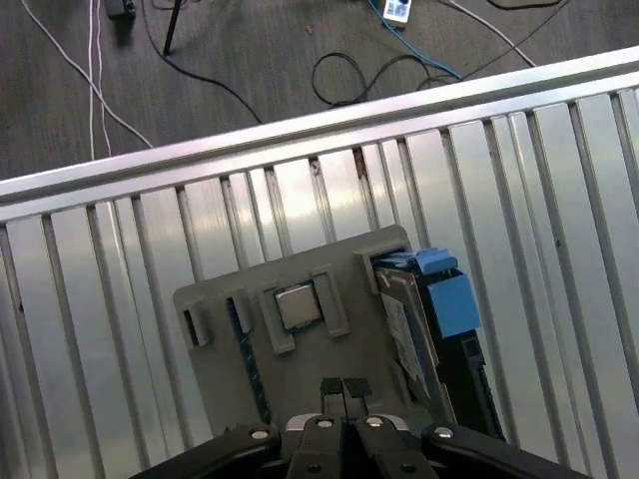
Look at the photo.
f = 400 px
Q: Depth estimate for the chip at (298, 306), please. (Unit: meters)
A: 0.328 meters
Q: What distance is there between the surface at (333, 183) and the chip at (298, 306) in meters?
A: 0.112 meters
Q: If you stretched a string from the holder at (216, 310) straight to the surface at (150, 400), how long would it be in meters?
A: 0.100 meters
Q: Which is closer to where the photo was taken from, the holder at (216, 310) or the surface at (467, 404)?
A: The surface at (467, 404)
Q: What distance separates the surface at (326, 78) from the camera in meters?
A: 1.208 meters
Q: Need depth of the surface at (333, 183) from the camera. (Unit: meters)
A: 0.350 meters
